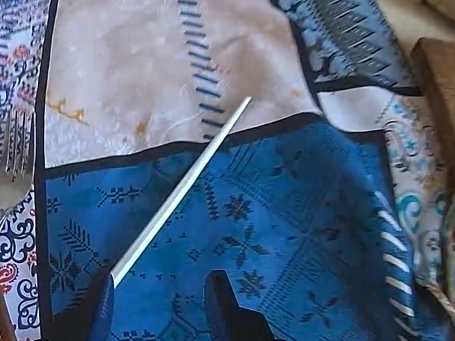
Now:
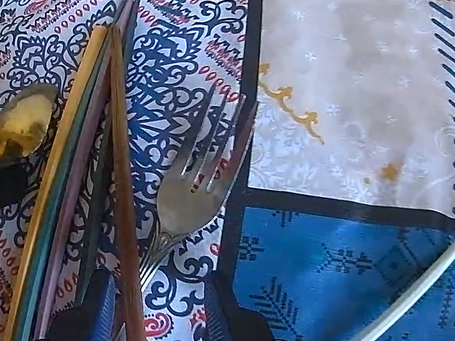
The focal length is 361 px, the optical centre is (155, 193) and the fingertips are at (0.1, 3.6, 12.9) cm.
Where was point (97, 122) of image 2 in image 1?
out of view
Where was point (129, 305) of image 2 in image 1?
out of view
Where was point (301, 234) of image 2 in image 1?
[82, 186]
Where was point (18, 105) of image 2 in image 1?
out of view
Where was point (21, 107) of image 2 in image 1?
out of view
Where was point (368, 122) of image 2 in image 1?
[123, 101]
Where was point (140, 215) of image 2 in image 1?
out of view
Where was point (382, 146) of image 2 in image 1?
[133, 114]
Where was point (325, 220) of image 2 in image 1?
[97, 173]
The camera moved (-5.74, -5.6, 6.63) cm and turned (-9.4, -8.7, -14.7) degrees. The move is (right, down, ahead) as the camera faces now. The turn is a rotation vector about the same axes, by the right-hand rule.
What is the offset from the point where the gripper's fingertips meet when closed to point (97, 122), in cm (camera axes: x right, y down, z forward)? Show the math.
Same point in image 1: out of view, so can't triangulate
Depth ≈ 15.6 cm
Right of the camera = (x - centre x) · depth / focal length = (97 - 155) · 15.6 / 361 = -2.5 cm
Down from the camera = (y - centre y) · depth / focal length = (122 - 193) · 15.6 / 361 = -3.1 cm
Offset = (right, down, depth) - fingertips = (-2.5, -3.1, 15.6) - (0.1, 3.6, 12.9) = (-2.6, -6.7, 2.7) cm
Would the fingertips close on that exact spot? no
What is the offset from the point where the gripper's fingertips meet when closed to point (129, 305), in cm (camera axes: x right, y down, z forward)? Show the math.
Same point in image 1: out of view, so can't triangulate
Depth ≈ 12.9 cm
Right of the camera = (x - centre x) · depth / focal length = (129 - 155) · 12.9 / 361 = -0.9 cm
Down from the camera = (y - centre y) · depth / focal length = (305 - 193) · 12.9 / 361 = 4.0 cm
Offset = (right, down, depth) - fingertips = (-0.9, 4.0, 12.9) - (0.1, 3.6, 12.9) = (-1.0, 0.4, 0.0) cm
Would the fingertips close on that exact spot? yes
